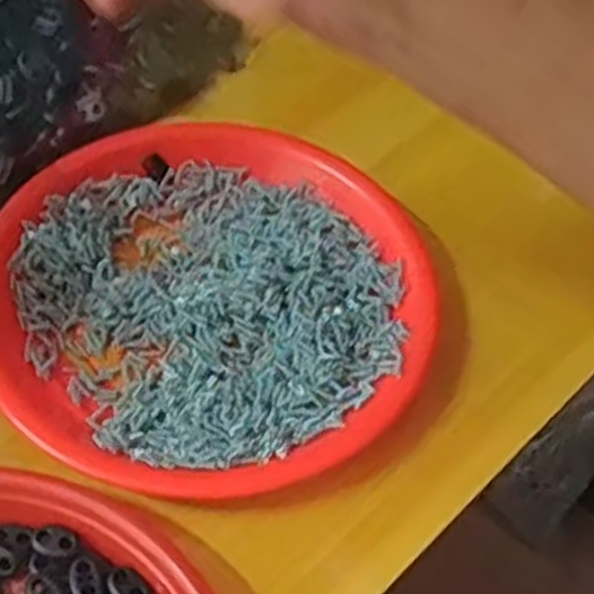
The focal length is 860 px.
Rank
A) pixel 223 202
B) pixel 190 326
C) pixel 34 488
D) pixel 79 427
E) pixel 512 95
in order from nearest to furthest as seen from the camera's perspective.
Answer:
pixel 512 95 → pixel 34 488 → pixel 79 427 → pixel 190 326 → pixel 223 202

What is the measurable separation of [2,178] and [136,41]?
0.13 metres

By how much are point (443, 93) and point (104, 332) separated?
0.690ft

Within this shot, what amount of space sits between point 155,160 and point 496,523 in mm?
640

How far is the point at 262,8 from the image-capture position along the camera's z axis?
279 millimetres

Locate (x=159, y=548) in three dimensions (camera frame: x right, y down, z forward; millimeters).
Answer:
(-56, 103, 344)

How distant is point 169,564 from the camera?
0.34 metres

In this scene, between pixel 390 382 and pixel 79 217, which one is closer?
pixel 390 382

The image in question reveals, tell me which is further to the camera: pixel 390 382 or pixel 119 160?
pixel 119 160

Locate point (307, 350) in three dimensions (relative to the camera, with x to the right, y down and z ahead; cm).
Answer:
(0.5, 2.6, 42.1)

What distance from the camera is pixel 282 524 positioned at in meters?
0.38

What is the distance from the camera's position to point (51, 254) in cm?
44.5

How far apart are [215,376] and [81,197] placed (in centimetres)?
13.7

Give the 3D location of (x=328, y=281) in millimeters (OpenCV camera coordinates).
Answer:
(16, -8, 453)

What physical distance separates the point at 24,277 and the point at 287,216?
0.14 metres

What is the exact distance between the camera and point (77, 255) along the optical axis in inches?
17.65

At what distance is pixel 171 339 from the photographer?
0.43 m

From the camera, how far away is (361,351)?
0.43 m

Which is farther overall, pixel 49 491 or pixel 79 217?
pixel 79 217

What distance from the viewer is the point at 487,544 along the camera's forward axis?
94.7 cm

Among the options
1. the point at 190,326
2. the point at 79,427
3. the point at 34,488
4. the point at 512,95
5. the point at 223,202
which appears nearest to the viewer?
the point at 512,95

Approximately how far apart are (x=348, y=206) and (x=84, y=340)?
0.530 ft

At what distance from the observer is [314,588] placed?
0.37 metres
